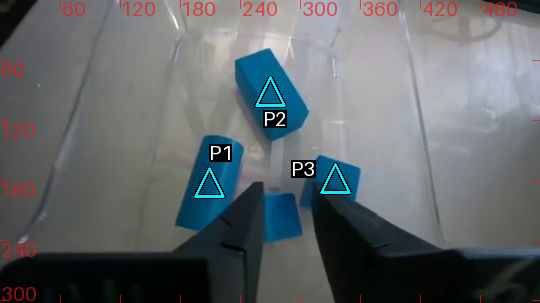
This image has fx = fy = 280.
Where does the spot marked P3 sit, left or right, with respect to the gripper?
right
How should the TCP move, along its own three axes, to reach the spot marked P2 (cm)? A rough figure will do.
1 to the left, 3 up, 9 forward
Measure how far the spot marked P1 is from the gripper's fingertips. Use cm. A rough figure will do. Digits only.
6
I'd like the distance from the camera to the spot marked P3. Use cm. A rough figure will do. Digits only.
16
